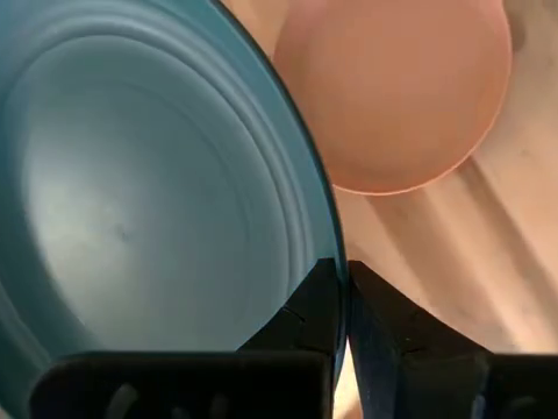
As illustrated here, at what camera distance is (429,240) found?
11.58 inches

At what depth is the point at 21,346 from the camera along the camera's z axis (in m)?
0.182

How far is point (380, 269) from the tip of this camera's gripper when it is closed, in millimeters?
222

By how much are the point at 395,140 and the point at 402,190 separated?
0.044 meters

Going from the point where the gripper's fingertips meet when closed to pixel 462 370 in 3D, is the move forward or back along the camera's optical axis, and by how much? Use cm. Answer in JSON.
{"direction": "back", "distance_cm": 6.7}

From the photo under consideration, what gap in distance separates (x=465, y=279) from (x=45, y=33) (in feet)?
0.967

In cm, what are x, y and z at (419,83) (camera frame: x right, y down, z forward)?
(10.9, -9.8, 28.4)

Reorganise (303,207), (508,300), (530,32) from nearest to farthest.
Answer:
(303,207) → (530,32) → (508,300)

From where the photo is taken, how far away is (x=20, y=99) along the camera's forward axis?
0.513 ft

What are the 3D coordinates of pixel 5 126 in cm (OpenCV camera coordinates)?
(-11.2, -3.4, 16.3)

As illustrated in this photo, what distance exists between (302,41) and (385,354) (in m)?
0.312

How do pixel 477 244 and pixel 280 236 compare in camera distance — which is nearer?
pixel 280 236

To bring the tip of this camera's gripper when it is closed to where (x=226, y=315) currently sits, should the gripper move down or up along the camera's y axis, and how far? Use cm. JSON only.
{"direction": "down", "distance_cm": 2.0}

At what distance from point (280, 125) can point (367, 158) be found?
213 mm

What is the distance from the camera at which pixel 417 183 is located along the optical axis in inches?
10.93

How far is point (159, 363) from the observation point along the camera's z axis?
0.036m

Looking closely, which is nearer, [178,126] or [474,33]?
[178,126]

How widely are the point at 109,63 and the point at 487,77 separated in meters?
0.245

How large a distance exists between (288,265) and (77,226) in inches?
3.87

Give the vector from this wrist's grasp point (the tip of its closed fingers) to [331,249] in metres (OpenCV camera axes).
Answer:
(-0.004, -0.008, 0.000)

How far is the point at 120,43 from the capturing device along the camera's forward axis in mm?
133

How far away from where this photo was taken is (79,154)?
157mm

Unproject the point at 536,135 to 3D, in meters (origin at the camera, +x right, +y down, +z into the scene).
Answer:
(0.182, -0.052, 0.250)

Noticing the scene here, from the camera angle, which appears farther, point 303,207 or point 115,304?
point 115,304

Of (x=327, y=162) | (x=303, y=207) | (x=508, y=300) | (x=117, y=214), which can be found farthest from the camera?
(x=327, y=162)

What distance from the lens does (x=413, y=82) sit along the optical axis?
0.286m

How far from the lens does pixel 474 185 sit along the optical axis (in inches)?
10.75
